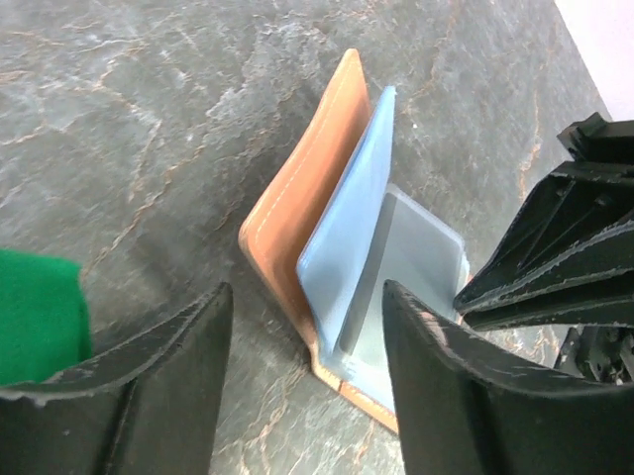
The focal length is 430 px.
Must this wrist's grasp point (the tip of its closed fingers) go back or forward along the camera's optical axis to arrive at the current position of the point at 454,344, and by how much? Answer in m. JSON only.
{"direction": "back", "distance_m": 0.060}

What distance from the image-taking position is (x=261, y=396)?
0.162m

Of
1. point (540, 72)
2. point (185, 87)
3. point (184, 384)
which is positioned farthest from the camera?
point (540, 72)

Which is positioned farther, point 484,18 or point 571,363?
point 484,18

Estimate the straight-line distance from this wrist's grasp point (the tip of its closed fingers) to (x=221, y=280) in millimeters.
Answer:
36

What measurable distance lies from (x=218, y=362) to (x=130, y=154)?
0.273 feet

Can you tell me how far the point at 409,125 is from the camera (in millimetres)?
264

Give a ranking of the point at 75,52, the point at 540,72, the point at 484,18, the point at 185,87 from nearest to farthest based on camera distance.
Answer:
1. the point at 75,52
2. the point at 185,87
3. the point at 484,18
4. the point at 540,72

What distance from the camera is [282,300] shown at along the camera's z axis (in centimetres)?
13.8

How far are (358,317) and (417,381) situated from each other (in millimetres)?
80

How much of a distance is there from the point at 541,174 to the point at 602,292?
0.742ft

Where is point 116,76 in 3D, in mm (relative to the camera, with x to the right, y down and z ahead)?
(-75, -60, 158)

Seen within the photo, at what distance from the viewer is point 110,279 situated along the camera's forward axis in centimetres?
14.0

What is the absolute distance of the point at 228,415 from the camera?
0.152 metres

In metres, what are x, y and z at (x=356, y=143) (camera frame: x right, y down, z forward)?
(0.015, -0.036, 0.164)

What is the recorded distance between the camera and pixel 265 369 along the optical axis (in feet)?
0.545

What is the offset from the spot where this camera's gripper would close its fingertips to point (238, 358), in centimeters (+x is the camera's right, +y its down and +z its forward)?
(-2.6, 2.6, 1.1)

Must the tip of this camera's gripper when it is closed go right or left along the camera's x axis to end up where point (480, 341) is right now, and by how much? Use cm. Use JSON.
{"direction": "right", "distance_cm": 3.9}

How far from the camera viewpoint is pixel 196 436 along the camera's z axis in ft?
0.327

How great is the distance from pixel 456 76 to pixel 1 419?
33.5 cm

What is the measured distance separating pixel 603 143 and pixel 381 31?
153 millimetres

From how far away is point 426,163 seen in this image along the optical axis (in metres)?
0.265

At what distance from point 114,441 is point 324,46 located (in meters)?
0.223

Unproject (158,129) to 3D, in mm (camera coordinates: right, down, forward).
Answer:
(-61, -42, 163)

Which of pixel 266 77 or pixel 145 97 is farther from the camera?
pixel 266 77

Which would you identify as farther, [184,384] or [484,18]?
[484,18]

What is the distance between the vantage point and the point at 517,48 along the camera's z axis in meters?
0.401
